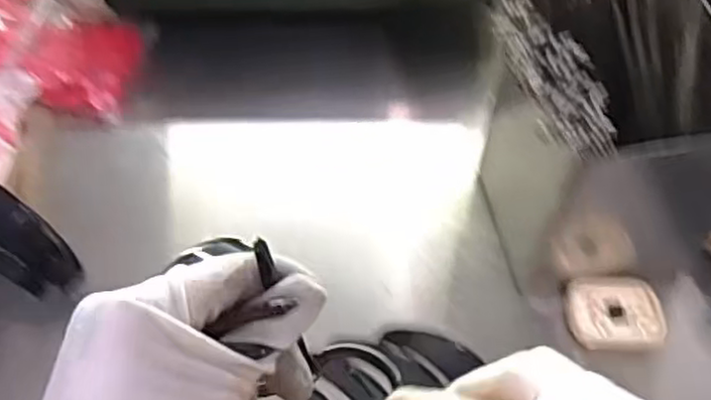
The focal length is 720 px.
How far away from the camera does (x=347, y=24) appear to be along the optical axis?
0.793 m

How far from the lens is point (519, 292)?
2.118 feet

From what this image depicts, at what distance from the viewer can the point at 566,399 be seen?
26.1 cm

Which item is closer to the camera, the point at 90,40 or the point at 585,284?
the point at 585,284

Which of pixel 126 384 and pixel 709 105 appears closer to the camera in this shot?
pixel 126 384

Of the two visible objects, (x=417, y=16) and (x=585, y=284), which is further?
(x=417, y=16)

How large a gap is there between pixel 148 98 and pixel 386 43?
26.8 cm

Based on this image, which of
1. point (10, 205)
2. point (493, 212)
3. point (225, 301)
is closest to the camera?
point (225, 301)

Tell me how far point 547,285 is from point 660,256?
116mm

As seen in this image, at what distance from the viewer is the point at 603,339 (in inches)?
23.81

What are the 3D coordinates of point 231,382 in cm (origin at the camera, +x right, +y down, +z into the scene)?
(-4.1, 6.0, 23.6)

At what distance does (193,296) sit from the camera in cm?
23.8

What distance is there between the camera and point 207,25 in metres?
0.774

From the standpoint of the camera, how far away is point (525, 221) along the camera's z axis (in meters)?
0.647

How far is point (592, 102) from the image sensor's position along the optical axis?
419 millimetres

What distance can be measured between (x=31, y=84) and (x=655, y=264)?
2.108 feet

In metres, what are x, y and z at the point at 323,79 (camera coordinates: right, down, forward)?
(-0.036, -0.135, 0.806)

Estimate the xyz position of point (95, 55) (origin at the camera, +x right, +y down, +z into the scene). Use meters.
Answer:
(-0.284, -0.159, 0.774)

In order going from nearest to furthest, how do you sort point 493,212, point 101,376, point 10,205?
1. point 101,376
2. point 10,205
3. point 493,212

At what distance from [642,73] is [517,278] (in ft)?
0.689

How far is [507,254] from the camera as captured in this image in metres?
0.664

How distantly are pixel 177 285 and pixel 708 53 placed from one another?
1.690ft

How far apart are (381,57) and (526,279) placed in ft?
0.993
